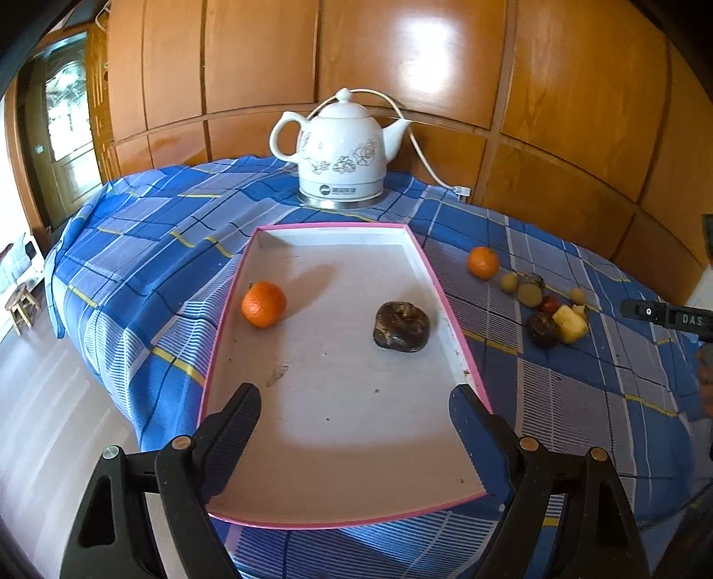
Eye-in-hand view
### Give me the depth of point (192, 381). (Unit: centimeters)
Around 17.5 cm

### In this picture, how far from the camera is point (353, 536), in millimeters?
Around 132 mm

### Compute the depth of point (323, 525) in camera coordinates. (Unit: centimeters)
Around 10.9 cm

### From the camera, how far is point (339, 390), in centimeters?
Around 19.8 cm

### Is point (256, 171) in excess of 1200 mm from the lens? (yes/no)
No

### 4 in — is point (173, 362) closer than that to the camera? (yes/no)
No

